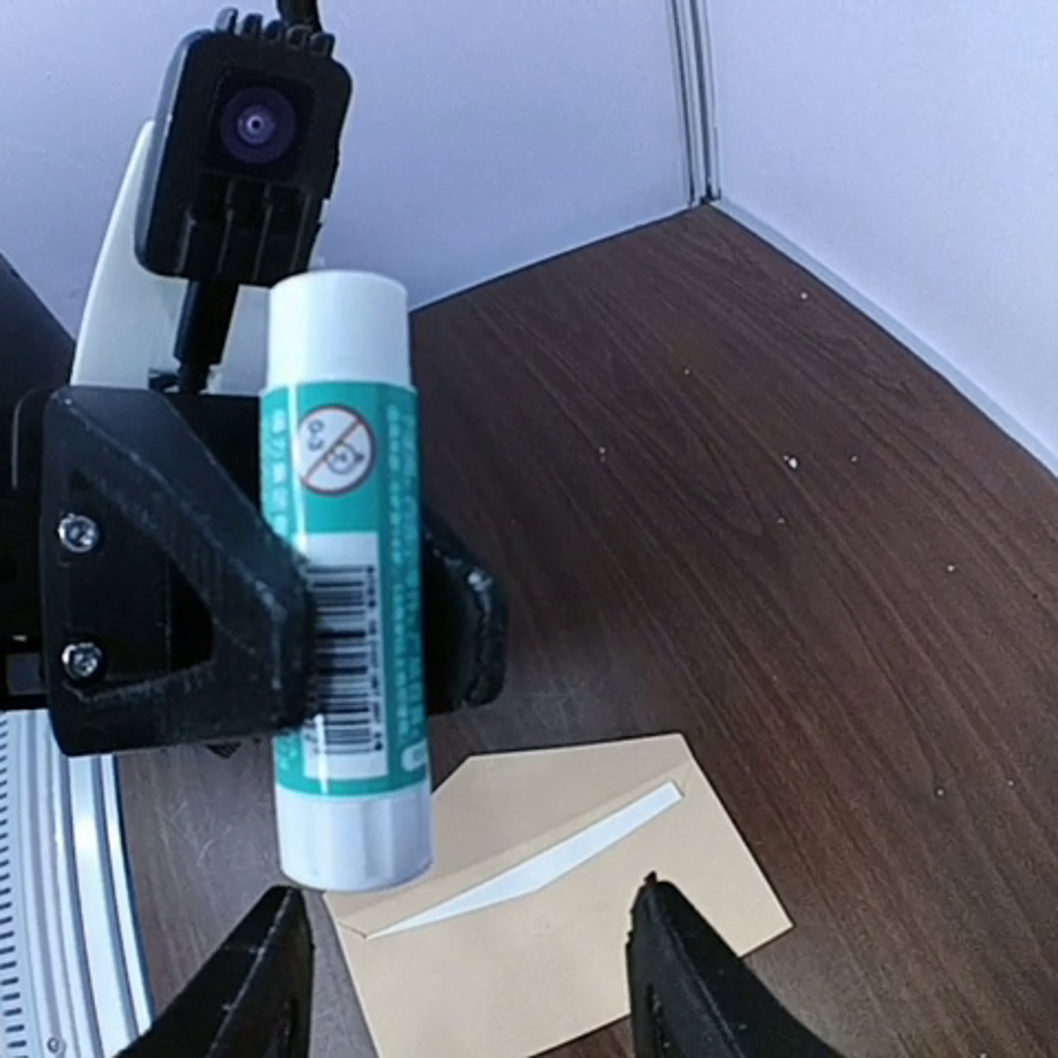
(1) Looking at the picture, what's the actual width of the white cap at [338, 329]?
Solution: 1.7 cm.
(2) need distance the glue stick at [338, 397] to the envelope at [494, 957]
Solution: 35.3 cm.
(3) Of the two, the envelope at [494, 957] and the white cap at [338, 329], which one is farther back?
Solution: The envelope.
